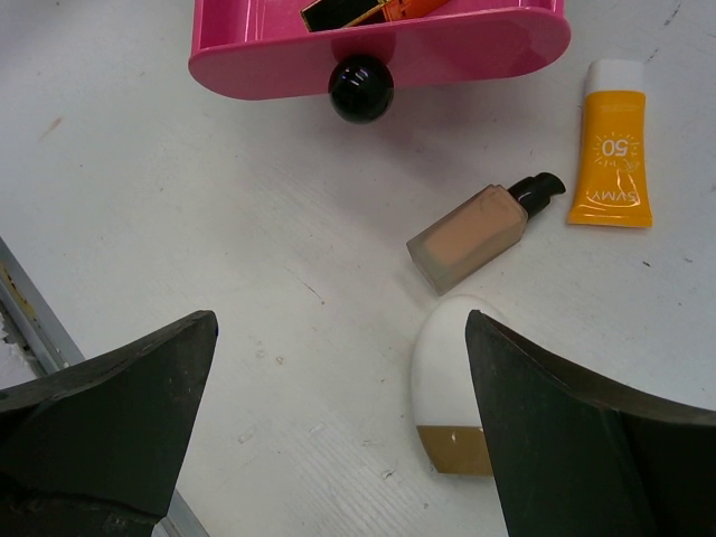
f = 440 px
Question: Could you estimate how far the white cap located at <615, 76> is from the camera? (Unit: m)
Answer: roughly 0.282 meters

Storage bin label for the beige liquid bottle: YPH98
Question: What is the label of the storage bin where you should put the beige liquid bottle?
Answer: The beige liquid bottle should go in the storage bin labelled YPH98.

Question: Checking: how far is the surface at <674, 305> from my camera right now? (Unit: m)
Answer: roughly 0.246 meters

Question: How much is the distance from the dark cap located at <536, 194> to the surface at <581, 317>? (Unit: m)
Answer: roughly 0.078 meters

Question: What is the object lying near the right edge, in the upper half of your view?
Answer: It is a yellow-orange squeeze tube with a white cap and the number 50 printed on it.

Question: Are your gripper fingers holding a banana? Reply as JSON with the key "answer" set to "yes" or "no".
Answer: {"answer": "no"}

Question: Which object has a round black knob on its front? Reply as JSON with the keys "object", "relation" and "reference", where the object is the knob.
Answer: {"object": "round black knob", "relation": "on", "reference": "front of the pink drawer"}

